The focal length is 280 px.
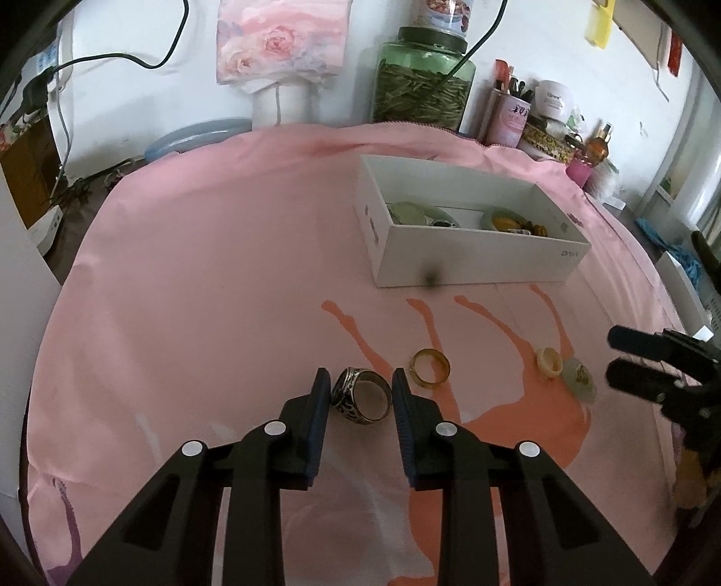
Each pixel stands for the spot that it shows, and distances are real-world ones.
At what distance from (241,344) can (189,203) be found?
153 mm

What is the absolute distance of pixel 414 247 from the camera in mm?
147

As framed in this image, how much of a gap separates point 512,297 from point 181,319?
220 millimetres

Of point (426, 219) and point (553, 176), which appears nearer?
point (426, 219)

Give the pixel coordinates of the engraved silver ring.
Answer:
[360,396]

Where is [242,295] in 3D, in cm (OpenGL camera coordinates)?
(-7.0, 0.6, -15.2)

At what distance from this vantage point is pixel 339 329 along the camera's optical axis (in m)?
0.148

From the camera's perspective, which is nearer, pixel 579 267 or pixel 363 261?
pixel 363 261

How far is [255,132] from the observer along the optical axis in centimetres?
23.1

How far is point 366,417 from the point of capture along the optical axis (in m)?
0.118

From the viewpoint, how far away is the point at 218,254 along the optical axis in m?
0.168

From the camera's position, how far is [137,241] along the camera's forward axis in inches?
6.43

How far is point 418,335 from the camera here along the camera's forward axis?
0.501 ft

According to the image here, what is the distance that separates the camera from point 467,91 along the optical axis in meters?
0.246

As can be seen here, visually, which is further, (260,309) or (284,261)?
(284,261)

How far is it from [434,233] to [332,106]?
1.016 ft

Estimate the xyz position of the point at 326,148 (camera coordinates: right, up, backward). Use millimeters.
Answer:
(-34, 155, -241)

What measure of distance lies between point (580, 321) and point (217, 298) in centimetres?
27.0
